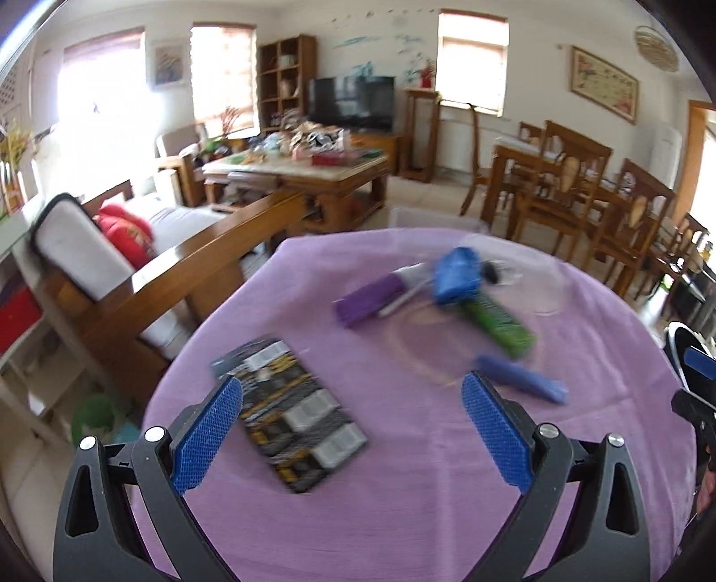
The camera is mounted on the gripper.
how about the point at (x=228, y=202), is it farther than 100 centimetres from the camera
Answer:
Yes
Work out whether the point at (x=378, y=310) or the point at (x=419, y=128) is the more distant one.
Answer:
That would be the point at (x=419, y=128).
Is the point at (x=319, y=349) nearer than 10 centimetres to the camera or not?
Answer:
No
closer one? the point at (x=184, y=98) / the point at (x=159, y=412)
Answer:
Going with the point at (x=159, y=412).
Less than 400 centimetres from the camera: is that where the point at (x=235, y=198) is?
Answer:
Yes
